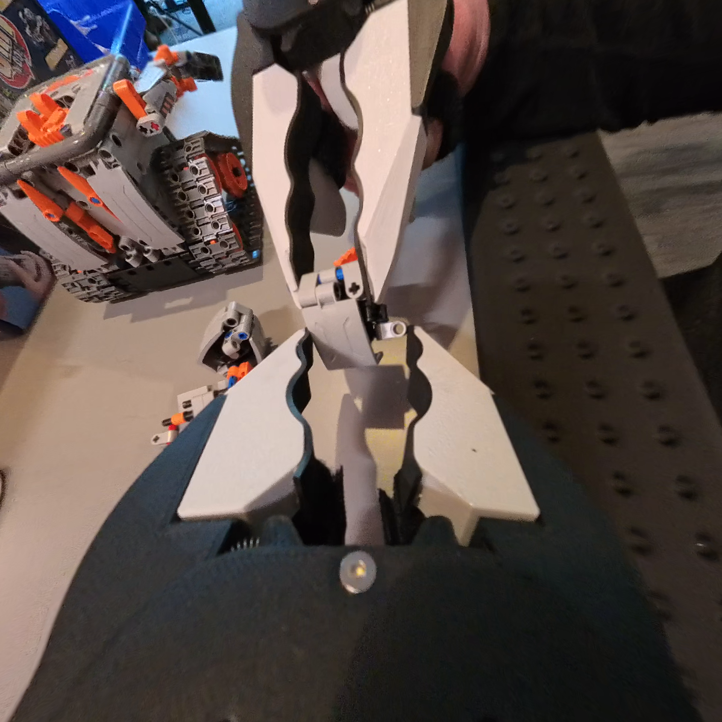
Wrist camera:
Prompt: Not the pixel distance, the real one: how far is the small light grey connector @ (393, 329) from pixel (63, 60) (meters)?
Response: Around 0.49m, point to point.

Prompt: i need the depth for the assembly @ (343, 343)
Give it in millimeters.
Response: Estimated at 128mm.

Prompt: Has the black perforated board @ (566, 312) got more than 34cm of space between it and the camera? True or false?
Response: False

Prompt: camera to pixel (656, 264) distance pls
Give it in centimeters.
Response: 96cm, roughly.

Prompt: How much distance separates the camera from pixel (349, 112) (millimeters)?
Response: Around 142mm.

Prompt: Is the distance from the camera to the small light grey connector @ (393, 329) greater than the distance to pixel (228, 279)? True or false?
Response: False

